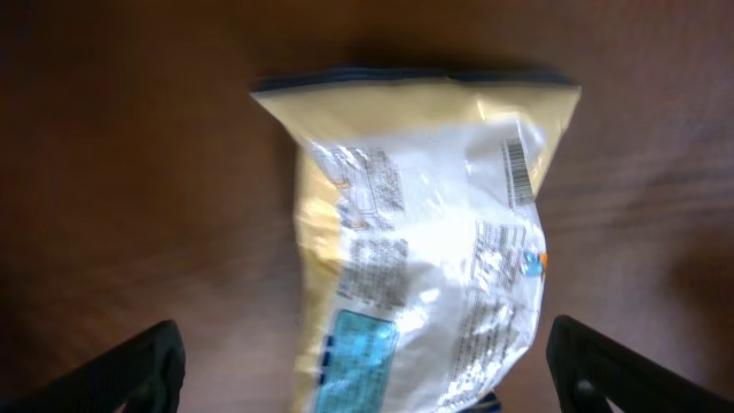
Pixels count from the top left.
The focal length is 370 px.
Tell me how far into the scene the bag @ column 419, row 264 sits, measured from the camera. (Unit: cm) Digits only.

17.7

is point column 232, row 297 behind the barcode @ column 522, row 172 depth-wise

Yep

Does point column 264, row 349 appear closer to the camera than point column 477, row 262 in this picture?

Nope

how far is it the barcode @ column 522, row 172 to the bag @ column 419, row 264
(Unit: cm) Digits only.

6.2

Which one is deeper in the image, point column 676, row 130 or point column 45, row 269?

point column 45, row 269

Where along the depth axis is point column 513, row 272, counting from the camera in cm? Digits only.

16.9

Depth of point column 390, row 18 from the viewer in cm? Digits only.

17.1

